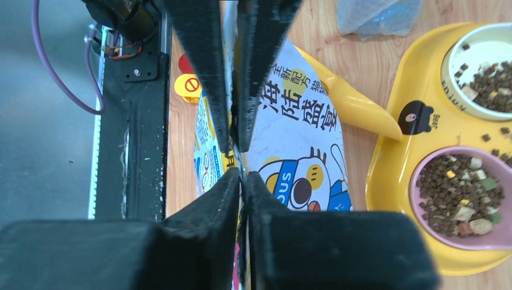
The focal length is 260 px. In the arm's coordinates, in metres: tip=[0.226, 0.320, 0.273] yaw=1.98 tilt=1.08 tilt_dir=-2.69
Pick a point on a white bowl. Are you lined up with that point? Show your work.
White bowl: pixel (489, 39)
Where the gripper would land if it went straight down: (265, 187)
Error right in the picture ~ 0.319 m
Error up in the picture ~ 0.201 m
Picture right, in the arm's axes = (cos(yaw), sin(yaw)) = (cos(1.98), sin(1.98)) = (-0.398, 0.917)
Picture up, in the arm's axes = (-sin(yaw), cos(yaw)) = (-0.917, -0.398)
Move = error right * picture right + error up * picture up = 0.319 * (-0.398, 0.917) + 0.201 * (-0.917, -0.398) = (-0.311, 0.213) m
New position = tip + move = (0.226, 0.320) + (-0.311, 0.213) = (-0.085, 0.533) m
Length of the move = sqrt((-0.311)**2 + 0.213**2) = 0.377 m
Lined up (within 0.02 m)? 0.377 >= 0.02, so no
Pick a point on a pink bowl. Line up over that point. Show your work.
Pink bowl: pixel (495, 241)
Where the gripper would land if it went straight down: (265, 187)
Error right in the picture ~ 0.280 m
Error up in the picture ~ -0.067 m
Picture right, in the arm's axes = (cos(yaw), sin(yaw)) = (cos(1.98), sin(1.98)) = (-0.398, 0.917)
Picture up, in the arm's axes = (-sin(yaw), cos(yaw)) = (-0.917, -0.398)
Move = error right * picture right + error up * picture up = 0.280 * (-0.398, 0.917) + (-0.067) * (-0.917, -0.398) = (-0.050, 0.283) m
New position = tip + move = (0.226, 0.320) + (-0.050, 0.283) = (0.176, 0.603) m
Length of the move = sqrt((-0.050)**2 + 0.283**2) = 0.287 m
Lined up to begin with (within 0.02 m)? 0.287 >= 0.02, so no
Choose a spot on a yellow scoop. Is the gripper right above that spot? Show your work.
Yellow scoop: pixel (360, 113)
Where the gripper would land if it went straight down: (265, 187)
Error right in the picture ~ 0.133 m
Error up in the picture ~ 0.097 m
Picture right, in the arm's axes = (cos(yaw), sin(yaw)) = (cos(1.98), sin(1.98)) = (-0.398, 0.917)
Picture up, in the arm's axes = (-sin(yaw), cos(yaw)) = (-0.917, -0.398)
Move = error right * picture right + error up * picture up = 0.133 * (-0.398, 0.917) + 0.097 * (-0.917, -0.398) = (-0.142, 0.083) m
New position = tip + move = (0.226, 0.320) + (-0.142, 0.083) = (0.084, 0.403) m
Length of the move = sqrt((-0.142)**2 + 0.083**2) = 0.164 m
Lined up (within 0.02 m)? 0.164 >= 0.02, so no
